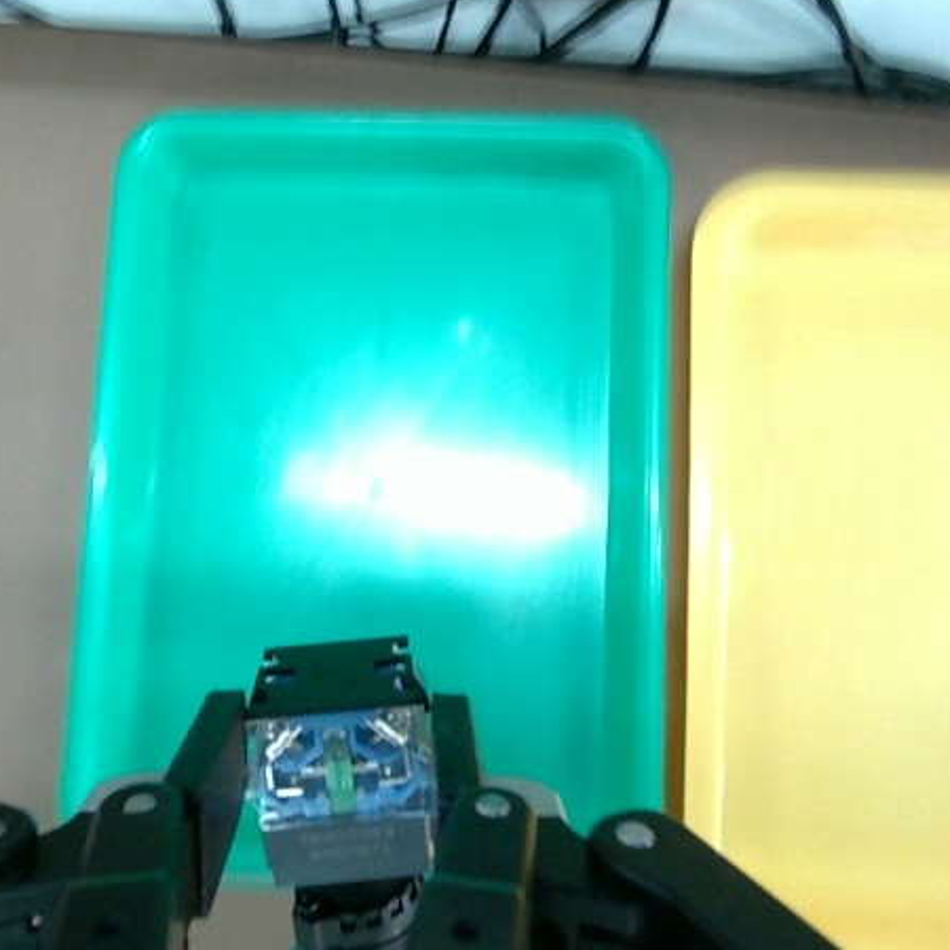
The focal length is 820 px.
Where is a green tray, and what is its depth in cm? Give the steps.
Position in the image: (383, 412)
Edge pixels: (92, 457), (663, 476)
Size in pixels = sqrt((663 - 92)^2 + (476 - 457)^2) = 571 px
True size ≈ 24.7 cm
Depth = focal length * true size / size in pixels = 820 * 24.7 / 571 = 35.5 cm
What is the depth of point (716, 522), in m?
0.34
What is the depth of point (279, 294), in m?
0.39
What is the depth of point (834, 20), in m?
0.39
